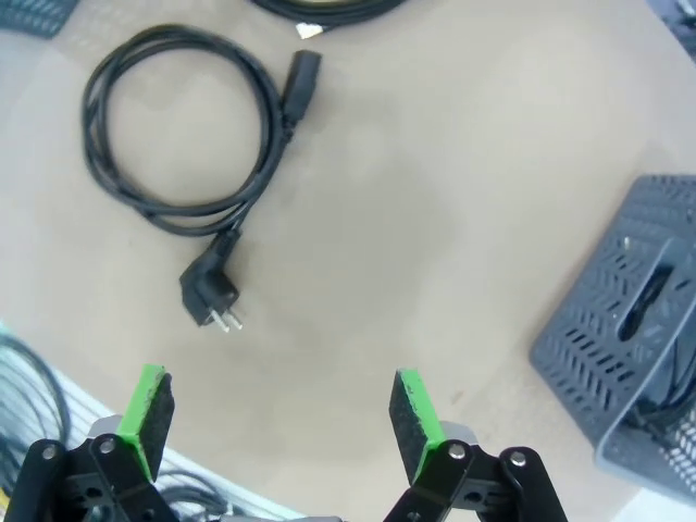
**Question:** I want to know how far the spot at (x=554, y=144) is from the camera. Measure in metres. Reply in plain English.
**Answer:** The camera is 0.262 m from the spot at (x=554, y=144).

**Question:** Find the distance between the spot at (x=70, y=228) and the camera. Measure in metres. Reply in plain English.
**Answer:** 0.262 m, roughly.

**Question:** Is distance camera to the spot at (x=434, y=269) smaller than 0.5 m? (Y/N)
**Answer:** Y

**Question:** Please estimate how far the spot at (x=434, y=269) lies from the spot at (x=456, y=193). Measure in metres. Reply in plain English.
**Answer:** ~0.057 m

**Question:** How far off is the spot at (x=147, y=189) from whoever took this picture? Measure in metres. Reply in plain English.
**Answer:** 0.259 m from the camera.

